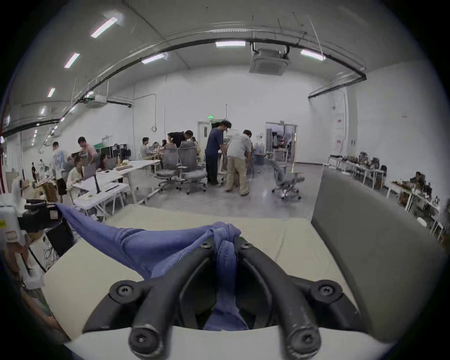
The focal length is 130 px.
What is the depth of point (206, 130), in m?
6.528
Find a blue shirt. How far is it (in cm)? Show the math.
Location: (216, 135)
Edge pixels: (211, 156), (218, 128)
Size in the image = sqrt((218 - 211)^2 + (156 - 128)^2) = 29 px
Actual size ≈ 64.8 cm
Distance = focal length * actual size / size in the image = 130 * 64.8 / 29 = 290.5 cm
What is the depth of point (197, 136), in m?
6.657
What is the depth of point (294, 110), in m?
5.671
